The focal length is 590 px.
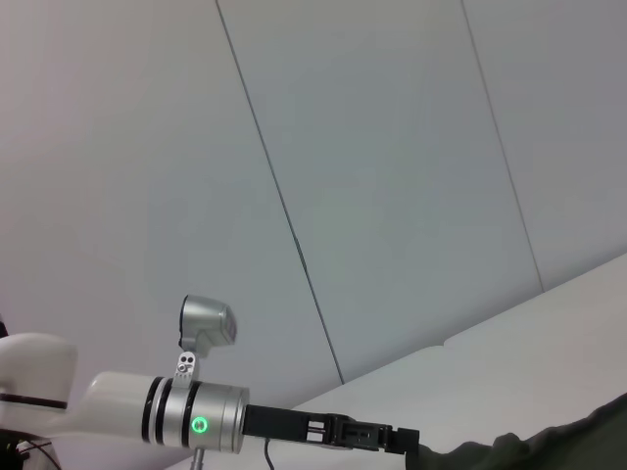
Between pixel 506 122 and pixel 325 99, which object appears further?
pixel 506 122

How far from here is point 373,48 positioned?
0.91m

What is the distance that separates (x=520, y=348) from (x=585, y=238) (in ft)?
1.14

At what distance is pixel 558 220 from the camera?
1030 mm

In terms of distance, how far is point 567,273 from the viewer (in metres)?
1.04

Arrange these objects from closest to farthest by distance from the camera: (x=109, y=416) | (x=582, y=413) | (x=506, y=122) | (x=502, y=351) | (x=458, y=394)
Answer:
1. (x=109, y=416)
2. (x=582, y=413)
3. (x=458, y=394)
4. (x=502, y=351)
5. (x=506, y=122)

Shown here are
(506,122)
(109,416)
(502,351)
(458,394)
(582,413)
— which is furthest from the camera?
(506,122)

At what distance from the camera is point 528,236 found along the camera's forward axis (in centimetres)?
101.3

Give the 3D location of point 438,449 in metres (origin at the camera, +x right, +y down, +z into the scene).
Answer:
(0.123, 0.220, 0.618)

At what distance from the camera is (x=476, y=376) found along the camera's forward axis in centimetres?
76.2

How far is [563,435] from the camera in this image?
1.783ft

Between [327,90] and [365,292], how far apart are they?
312mm

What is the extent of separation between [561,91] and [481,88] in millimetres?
157

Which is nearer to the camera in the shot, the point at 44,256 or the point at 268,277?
the point at 44,256

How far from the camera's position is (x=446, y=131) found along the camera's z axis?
37.50 inches

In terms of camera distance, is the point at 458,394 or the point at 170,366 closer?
the point at 458,394

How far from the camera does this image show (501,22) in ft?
3.20

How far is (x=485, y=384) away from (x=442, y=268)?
10.38 inches

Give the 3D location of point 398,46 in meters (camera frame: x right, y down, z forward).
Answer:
(0.122, -0.294, 0.918)

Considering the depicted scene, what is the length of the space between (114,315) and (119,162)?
0.674ft

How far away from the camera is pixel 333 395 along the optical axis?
33.96 inches

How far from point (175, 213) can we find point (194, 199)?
1.28 inches

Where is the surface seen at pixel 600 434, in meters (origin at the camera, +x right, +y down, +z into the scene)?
(0.241, 0.169, 0.515)
